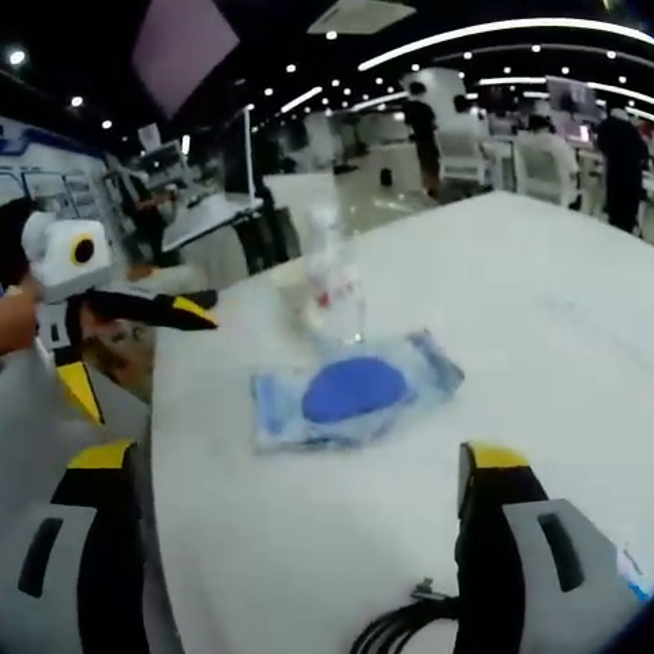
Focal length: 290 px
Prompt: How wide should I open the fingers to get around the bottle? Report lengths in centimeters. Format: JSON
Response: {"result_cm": 5.6}

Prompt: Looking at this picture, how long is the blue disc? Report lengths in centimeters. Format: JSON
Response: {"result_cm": 10.9}

